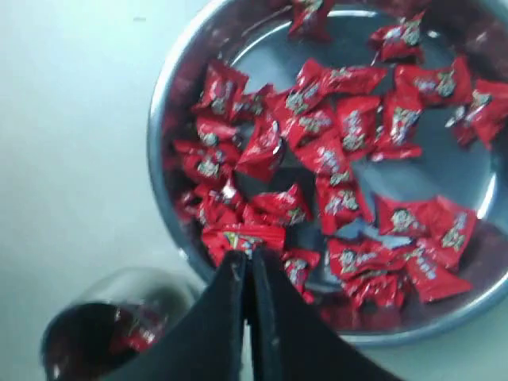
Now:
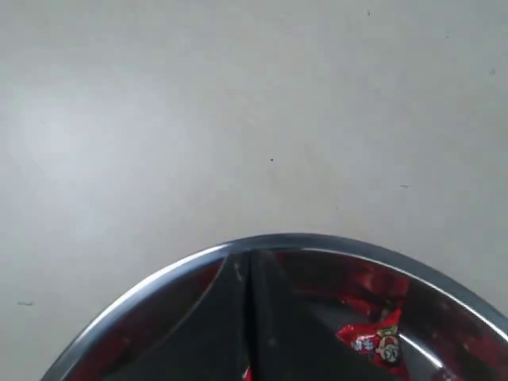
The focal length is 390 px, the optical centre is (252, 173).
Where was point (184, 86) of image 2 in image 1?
out of view
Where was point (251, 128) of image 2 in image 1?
out of view
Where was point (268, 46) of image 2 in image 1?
out of view
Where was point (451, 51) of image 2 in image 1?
out of view
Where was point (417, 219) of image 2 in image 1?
out of view
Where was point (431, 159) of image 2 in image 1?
out of view
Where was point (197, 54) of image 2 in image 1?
out of view
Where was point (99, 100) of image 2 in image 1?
out of view
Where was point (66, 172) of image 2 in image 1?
out of view
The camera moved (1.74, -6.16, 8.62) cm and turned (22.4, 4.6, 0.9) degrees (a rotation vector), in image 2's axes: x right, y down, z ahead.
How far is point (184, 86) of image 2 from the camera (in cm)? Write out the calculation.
In image 1: out of view, so can't triangulate
Depth ≈ 24.7 cm
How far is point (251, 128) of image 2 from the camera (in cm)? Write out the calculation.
In image 1: out of view, so can't triangulate
Depth ≈ 23.3 cm
